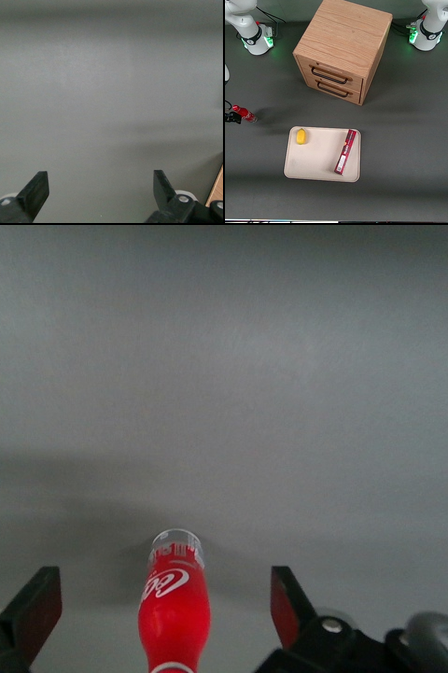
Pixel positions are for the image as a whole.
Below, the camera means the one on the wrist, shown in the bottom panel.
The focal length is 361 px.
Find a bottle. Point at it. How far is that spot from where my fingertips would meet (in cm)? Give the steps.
Where the fingertips would meet: pixel (161, 573), depth ≈ 15.5 cm
Bottle: pixel (174, 608), depth ≈ 22.2 cm
Ahead = object depth - fingertip depth = 22.2 - 15.5 = 6.7 cm
Right of the fingertips ≈ 0.3 cm
Down from the fingertips ≈ 4.5 cm
Distance = √(ahead² + right² + down²) = √(6.7² + 0.3² + 4.5²) = 8.1 cm
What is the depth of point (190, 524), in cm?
33.7
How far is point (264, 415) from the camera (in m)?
0.32
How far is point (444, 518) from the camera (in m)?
0.34
